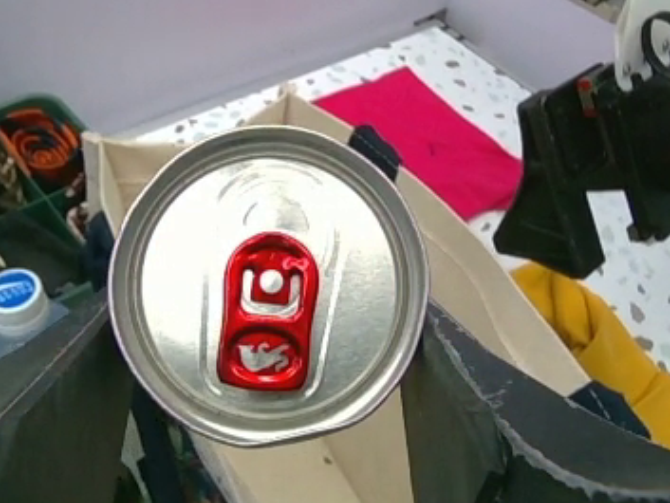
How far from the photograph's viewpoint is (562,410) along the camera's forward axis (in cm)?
9.1

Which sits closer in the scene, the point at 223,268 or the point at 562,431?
the point at 562,431

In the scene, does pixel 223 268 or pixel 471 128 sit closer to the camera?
pixel 223 268

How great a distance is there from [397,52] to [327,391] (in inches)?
34.35

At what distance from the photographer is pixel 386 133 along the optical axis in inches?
31.58

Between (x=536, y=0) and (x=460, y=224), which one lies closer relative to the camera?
(x=460, y=224)

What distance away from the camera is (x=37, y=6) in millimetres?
639

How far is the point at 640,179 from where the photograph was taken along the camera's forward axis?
0.38 meters

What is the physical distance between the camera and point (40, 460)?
9.2 cm

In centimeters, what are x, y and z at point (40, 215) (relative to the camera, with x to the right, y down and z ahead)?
(-24.7, -3.0, 61.1)

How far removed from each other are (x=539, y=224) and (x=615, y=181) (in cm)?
4.9

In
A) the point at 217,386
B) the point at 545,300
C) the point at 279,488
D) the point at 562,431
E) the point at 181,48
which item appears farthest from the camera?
the point at 181,48

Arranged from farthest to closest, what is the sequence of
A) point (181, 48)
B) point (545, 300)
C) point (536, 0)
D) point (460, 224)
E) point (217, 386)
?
point (536, 0), point (181, 48), point (545, 300), point (460, 224), point (217, 386)

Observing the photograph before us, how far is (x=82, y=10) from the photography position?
0.67 m

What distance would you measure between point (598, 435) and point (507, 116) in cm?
83.3

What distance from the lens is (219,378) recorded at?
117 millimetres

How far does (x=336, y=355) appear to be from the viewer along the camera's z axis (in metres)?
0.12

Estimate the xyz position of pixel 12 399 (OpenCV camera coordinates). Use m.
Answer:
(-0.039, 0.018, 0.090)

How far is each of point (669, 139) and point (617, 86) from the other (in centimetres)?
3.6

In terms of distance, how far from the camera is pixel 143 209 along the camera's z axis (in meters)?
0.12

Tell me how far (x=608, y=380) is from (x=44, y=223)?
1.525 feet

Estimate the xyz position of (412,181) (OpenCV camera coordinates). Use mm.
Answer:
(43, -39, 408)

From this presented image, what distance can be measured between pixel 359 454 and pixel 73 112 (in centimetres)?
39.9
